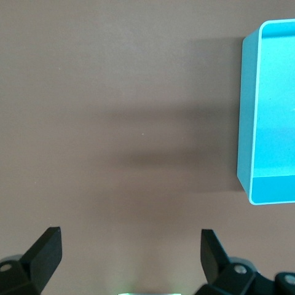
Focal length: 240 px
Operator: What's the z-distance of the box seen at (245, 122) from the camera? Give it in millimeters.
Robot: 464 millimeters
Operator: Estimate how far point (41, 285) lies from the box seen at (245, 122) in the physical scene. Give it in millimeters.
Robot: 440 millimeters
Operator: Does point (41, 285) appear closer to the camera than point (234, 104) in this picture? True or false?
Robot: True
